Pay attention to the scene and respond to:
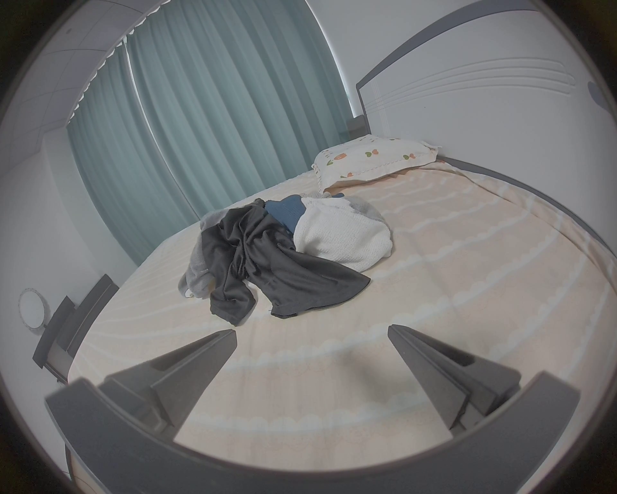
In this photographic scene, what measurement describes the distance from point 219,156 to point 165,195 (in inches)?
30.12

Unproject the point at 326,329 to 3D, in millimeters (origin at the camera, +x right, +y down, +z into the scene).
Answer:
(22, 97, 186)

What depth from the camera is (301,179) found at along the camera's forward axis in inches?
35.60

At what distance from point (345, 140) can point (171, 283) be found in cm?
155.9

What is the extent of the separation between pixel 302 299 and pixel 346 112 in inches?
60.35

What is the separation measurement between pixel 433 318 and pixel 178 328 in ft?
1.419

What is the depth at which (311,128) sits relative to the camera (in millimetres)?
1197

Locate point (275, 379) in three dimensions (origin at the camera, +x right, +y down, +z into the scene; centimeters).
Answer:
(-3.6, 14.6, 15.3)

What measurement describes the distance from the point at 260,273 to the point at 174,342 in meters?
0.229

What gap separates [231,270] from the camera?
298 mm

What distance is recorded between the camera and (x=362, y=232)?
0.236 metres

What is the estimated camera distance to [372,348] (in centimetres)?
14.8

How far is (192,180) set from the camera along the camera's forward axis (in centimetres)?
130.0

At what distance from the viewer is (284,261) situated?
0.248 meters

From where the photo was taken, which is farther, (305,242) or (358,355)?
(305,242)

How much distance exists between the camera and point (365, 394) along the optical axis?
11.5cm

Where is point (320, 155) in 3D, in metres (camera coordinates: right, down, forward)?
(0.073, -0.545, 0.907)

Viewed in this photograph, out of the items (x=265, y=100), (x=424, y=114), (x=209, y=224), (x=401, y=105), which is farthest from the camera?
(x=265, y=100)

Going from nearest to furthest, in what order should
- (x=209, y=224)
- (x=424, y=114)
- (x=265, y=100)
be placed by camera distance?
1. (x=209, y=224)
2. (x=424, y=114)
3. (x=265, y=100)

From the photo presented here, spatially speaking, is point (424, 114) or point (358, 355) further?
point (424, 114)

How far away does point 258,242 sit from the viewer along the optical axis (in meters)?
0.283

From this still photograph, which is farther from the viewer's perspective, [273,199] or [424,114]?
[273,199]

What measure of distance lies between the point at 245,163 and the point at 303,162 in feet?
1.641
